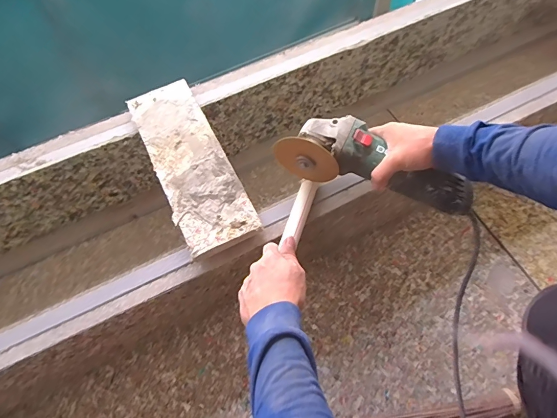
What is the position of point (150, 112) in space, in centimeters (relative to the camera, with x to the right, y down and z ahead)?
(-22.3, -16.7, 64.8)

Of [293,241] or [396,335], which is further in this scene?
[396,335]

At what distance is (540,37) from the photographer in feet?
3.262

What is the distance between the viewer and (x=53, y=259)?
773 mm

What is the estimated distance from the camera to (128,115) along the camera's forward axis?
687 millimetres

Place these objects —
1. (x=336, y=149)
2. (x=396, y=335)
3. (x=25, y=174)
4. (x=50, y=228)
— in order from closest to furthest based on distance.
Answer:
(x=336, y=149) → (x=25, y=174) → (x=396, y=335) → (x=50, y=228)

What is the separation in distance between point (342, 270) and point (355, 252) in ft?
0.156

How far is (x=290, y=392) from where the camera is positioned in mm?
343

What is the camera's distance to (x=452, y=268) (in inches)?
29.19

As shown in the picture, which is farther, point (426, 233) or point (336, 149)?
point (426, 233)

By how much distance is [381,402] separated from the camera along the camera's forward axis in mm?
638

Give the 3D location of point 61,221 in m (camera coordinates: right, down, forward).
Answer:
(-0.440, 0.026, 0.758)

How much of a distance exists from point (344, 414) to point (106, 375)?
42.1 centimetres

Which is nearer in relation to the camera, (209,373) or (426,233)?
(209,373)

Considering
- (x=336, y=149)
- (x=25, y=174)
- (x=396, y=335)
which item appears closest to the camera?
(x=336, y=149)

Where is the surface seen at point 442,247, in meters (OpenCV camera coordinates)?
(0.334, 0.078, 0.763)

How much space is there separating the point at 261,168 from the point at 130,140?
0.294 m

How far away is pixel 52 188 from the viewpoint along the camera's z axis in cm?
67.7

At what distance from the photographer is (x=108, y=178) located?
721 mm

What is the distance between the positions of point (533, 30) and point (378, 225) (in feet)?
2.332

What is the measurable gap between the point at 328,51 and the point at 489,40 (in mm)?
503

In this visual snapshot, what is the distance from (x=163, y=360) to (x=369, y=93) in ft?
2.397

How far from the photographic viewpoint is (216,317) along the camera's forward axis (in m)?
0.715
